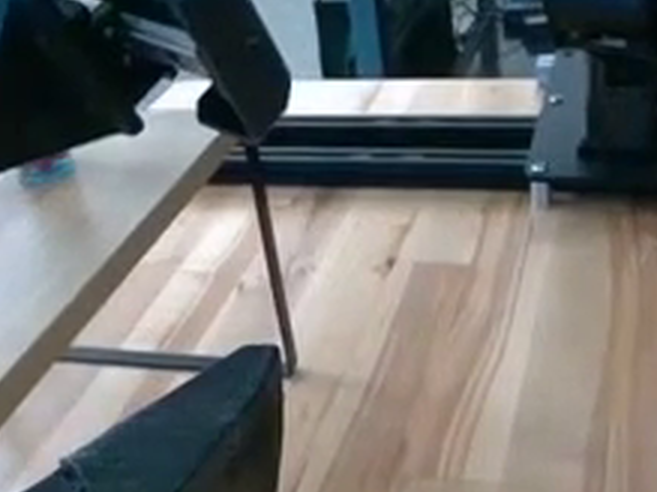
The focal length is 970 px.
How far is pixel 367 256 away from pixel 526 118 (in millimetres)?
172

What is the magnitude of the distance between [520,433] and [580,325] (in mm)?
86

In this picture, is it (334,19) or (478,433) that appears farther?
(334,19)

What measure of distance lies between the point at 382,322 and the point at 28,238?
0.729 feet

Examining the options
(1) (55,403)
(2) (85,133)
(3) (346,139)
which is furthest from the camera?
(3) (346,139)

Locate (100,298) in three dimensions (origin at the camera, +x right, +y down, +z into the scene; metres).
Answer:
(-0.074, 0.017, 0.329)

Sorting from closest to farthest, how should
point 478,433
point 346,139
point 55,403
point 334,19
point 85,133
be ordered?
point 85,133, point 478,433, point 55,403, point 346,139, point 334,19

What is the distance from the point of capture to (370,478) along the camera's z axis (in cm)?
42.6

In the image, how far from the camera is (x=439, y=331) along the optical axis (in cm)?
51.0

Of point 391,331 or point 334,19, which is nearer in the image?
point 391,331

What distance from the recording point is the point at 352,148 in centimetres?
68.6

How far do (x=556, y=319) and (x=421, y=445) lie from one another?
0.368ft

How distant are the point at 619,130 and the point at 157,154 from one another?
1.035ft

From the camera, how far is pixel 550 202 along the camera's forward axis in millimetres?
603

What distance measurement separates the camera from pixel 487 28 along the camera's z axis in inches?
98.82

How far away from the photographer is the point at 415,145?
2.236 feet

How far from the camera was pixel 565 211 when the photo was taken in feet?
1.95

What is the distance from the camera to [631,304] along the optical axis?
19.76 inches

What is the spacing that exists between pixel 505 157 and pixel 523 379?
8.15 inches

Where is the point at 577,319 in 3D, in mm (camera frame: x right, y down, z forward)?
(131, 38, 499)

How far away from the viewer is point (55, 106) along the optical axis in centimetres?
27.9

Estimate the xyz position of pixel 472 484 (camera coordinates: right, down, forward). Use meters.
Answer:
(0.062, 0.102, 0.414)

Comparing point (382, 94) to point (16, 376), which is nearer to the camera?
point (16, 376)
